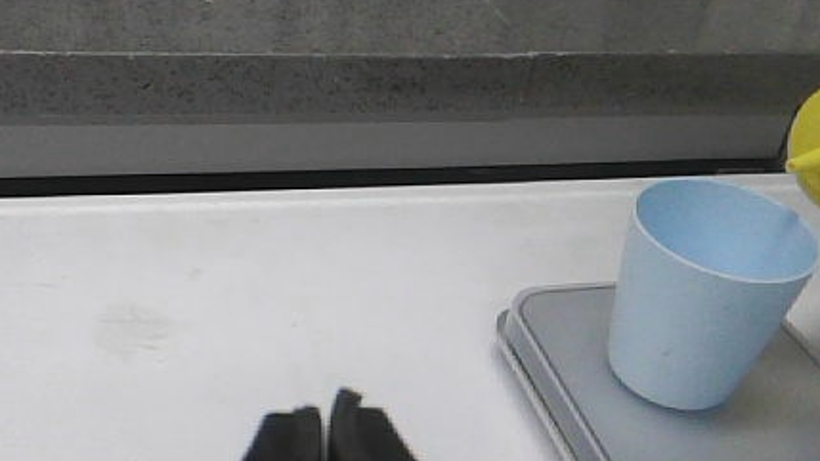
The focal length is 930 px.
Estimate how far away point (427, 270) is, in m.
0.553
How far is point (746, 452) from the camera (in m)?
0.399
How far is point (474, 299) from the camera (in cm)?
53.5
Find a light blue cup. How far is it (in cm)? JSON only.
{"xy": [675, 339], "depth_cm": 39.0}
